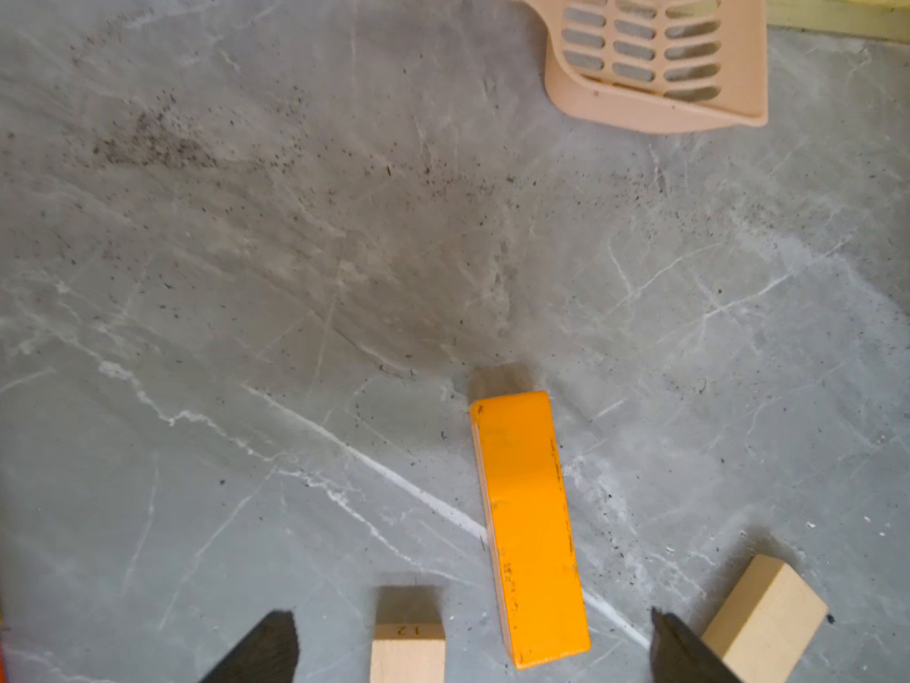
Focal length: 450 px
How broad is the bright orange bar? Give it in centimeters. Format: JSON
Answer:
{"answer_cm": 3.0}
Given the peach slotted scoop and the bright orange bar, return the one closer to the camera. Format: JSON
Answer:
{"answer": "bright orange bar"}
